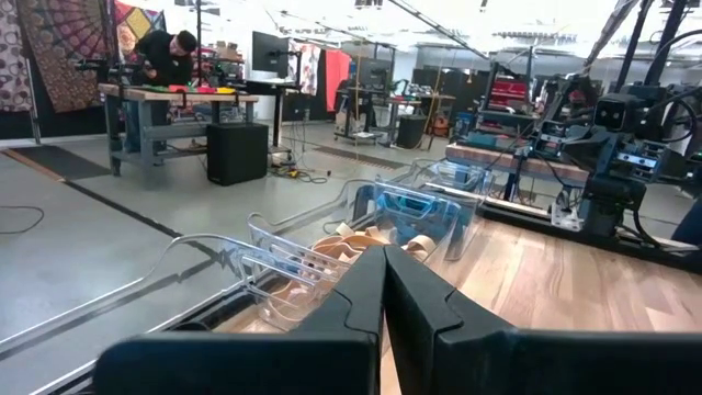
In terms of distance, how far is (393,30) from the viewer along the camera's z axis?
527.9 cm

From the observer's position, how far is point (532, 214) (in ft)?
2.556

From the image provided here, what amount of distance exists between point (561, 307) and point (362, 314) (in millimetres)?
489

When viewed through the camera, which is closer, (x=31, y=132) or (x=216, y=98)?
(x=216, y=98)

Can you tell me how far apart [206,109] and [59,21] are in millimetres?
1891

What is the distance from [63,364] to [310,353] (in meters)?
1.802

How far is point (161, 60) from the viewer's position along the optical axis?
3370 millimetres

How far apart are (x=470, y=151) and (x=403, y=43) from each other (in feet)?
13.690

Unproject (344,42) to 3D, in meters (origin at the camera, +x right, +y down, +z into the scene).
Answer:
(-0.129, -2.447, 5.478)

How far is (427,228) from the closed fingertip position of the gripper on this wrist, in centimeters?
44.6

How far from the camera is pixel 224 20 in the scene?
4.563 meters

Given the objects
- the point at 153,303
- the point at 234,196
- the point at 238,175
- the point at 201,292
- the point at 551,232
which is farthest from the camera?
the point at 238,175

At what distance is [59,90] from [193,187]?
7.440 ft

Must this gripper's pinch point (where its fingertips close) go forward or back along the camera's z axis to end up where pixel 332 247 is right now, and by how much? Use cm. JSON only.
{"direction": "forward", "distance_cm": 33.1}

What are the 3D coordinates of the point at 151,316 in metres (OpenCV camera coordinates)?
(-0.939, 0.541, 1.644)

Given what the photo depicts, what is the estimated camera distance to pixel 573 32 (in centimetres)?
459.6

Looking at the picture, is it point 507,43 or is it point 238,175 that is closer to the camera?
point 238,175

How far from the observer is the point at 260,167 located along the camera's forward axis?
3.952 meters

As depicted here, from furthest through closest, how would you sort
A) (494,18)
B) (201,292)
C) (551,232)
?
(494,18) → (201,292) → (551,232)

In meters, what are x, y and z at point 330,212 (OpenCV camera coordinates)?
(-0.205, 0.106, 3.227)

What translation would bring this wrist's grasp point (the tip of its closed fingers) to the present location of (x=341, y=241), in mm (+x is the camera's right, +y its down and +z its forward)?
(-25, 33, 337)

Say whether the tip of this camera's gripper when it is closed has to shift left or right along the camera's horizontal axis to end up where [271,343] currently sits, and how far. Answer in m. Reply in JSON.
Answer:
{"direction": "left", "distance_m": 0.018}

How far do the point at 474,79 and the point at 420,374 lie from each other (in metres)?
5.750

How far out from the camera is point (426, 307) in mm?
67

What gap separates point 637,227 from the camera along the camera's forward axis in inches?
25.65

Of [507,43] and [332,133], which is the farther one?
[332,133]

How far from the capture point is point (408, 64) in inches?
216.37
